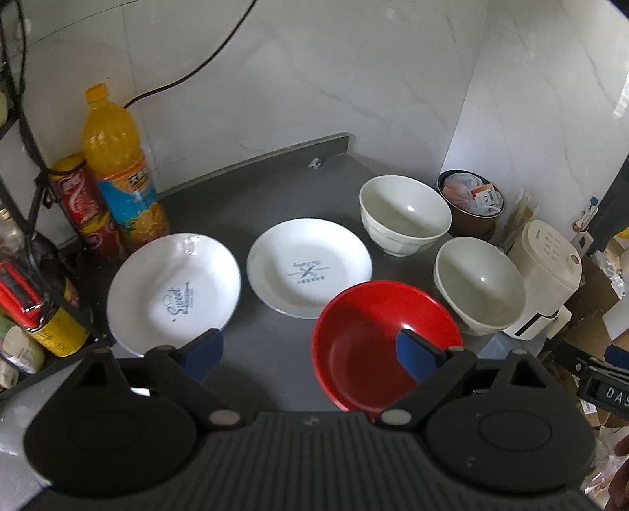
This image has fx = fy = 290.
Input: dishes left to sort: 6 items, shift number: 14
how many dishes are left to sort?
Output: there are 6 items left to sort.
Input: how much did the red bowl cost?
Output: i can't tell what the red bowl cost from a photo.
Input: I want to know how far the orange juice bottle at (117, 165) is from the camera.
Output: 303 millimetres
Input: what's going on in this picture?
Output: a gripper is over a grey counter with white plates, white bowls and a red bowl on it, next to a rack of bottles and cans in the corner.
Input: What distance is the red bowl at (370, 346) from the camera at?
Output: 340 millimetres
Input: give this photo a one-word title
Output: dishes
